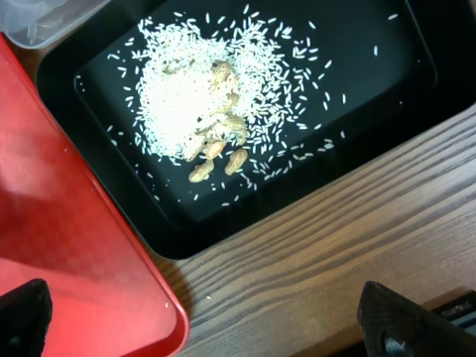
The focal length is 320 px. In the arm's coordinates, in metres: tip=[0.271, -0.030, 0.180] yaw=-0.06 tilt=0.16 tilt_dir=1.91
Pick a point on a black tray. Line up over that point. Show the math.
Black tray: at (409, 87)
Where the gripper would land: (219, 157)
Offset right in the image: about 0.147 m
Offset up in the image: about 0.058 m
Image right, in the arm's axes = (cos(yaw), sin(yaw)) = (cos(-0.06), sin(-0.06)) = (0.998, -0.060)
Image up, in the arm's axes = (-sin(yaw), cos(yaw)) = (0.060, 0.998)
Move = offset right * image right + offset up * image up = 0.147 * (0.998, -0.060) + 0.058 * (0.060, 0.998) = (0.150, 0.049) m
Target = tip + move = (0.271, -0.030) + (0.150, 0.049) = (0.421, 0.019) m
Distance to move = sqrt(0.150^2 + 0.049^2) = 0.158 m
Lined up already (within 0.02 m)? 0.158 >= 0.02, so no
